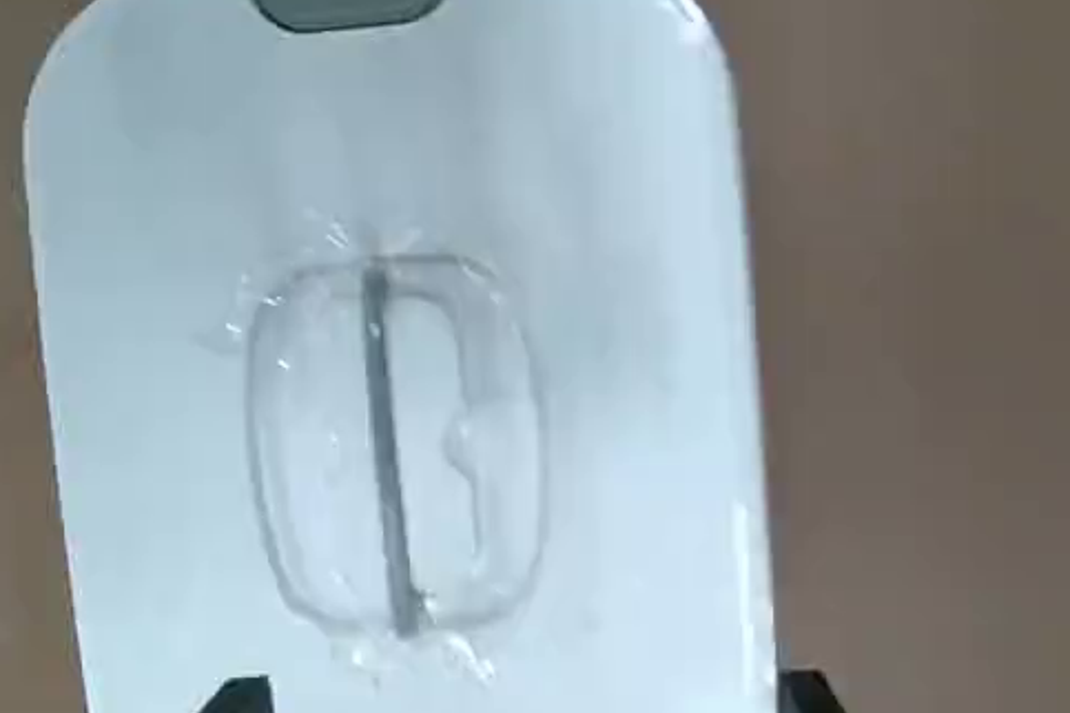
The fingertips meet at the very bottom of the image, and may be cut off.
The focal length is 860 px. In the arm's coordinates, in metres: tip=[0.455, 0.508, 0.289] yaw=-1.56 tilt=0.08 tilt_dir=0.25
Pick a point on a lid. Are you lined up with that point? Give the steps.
Lid: pixel (397, 342)
Going straight down, the gripper lands at: (562, 539)
Error right in the image ≈ -0.051 m
Error up in the image ≈ 0.063 m
Image right, in the arm's axes = (cos(yaw), sin(yaw)) = (cos(-1.56), sin(-1.56)) = (0.011, -1.000)
Image up, in the arm's axes = (-sin(yaw), cos(yaw)) = (1.000, 0.011)
Move = error right * image right + error up * image up = -0.051 * (0.011, -1.000) + 0.063 * (1.000, 0.011) = (0.062, 0.052) m
Goal = tip + move = (0.455, 0.508) + (0.062, 0.052) = (0.517, 0.560) m
Length of the move = sqrt(0.062^2 + 0.052^2) = 0.081 m
Lined up (within 0.02 m)? 0.081 >= 0.02, so no
